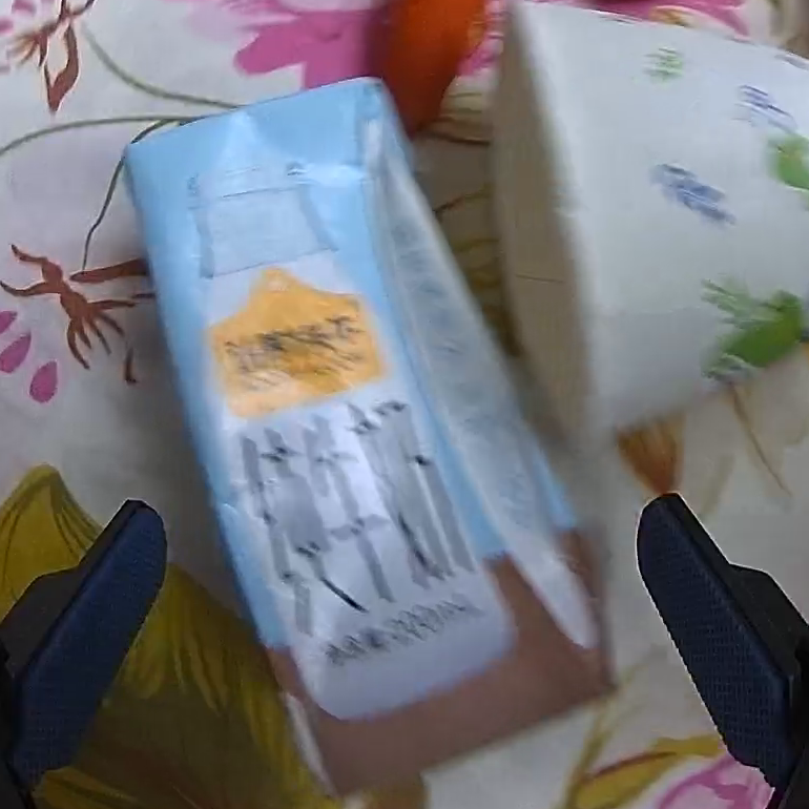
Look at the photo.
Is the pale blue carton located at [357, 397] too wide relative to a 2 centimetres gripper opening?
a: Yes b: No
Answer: a
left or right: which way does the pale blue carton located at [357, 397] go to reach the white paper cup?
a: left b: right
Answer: b
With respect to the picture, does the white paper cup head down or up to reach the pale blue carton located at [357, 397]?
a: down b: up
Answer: a
